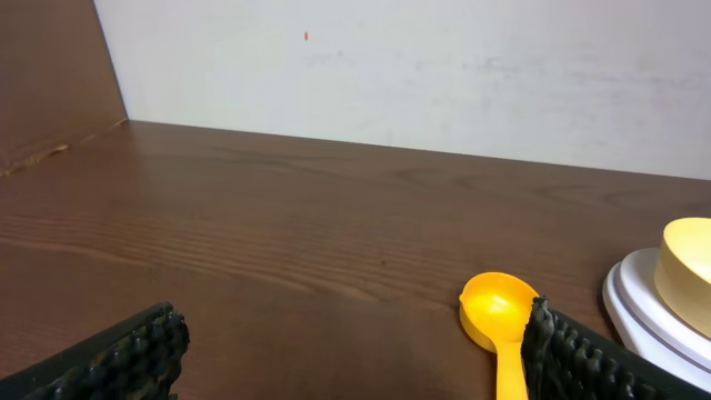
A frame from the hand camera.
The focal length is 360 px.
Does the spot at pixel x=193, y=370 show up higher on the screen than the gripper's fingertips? No.
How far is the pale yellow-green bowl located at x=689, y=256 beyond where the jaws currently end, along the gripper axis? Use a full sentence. Measured along the approach axis, the fingertips are short of the pale yellow-green bowl located at x=689, y=256 by 0.142 m.
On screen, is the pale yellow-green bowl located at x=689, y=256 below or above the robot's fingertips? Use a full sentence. The pale yellow-green bowl located at x=689, y=256 appears above the robot's fingertips in the image.
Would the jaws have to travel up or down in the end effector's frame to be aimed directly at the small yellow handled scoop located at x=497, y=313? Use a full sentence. In the gripper's frame, pointing straight at the small yellow handled scoop located at x=497, y=313 requires the gripper to move down.
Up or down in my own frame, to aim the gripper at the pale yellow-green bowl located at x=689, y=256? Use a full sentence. In the tool frame, pointing straight at the pale yellow-green bowl located at x=689, y=256 requires the gripper to move down.
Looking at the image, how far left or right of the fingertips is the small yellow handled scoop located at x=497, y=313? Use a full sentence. The lateral offset of the small yellow handled scoop located at x=497, y=313 from the gripper fingertips is 0.120 m to the right.
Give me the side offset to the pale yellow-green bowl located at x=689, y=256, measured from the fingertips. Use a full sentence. The side offset from the fingertips to the pale yellow-green bowl located at x=689, y=256 works out to 0.237 m to the right.
